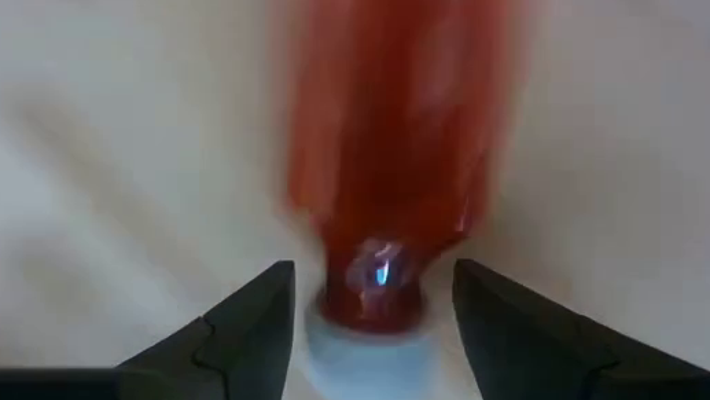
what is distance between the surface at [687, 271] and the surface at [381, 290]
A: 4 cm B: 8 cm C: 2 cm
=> B: 8 cm
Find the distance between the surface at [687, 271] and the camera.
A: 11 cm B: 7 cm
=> A: 11 cm
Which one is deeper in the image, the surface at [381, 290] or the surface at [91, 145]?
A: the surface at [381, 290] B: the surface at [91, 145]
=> B: the surface at [91, 145]
